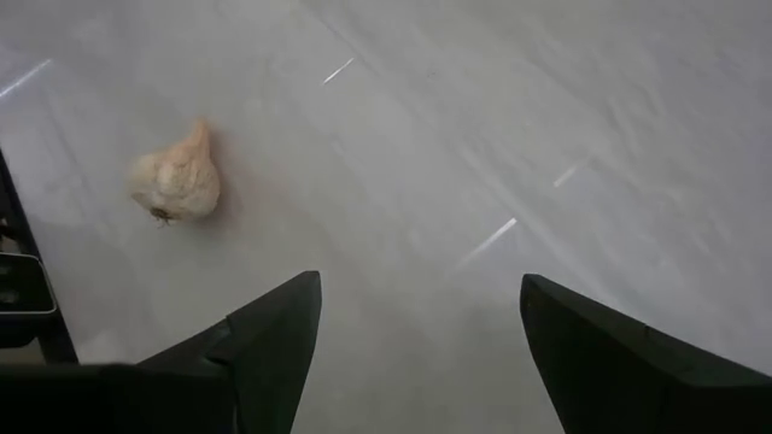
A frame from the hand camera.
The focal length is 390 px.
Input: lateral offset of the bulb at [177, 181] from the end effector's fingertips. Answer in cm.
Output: Left 11.1 cm
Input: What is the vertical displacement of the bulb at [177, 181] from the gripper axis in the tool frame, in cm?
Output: Up 0.7 cm
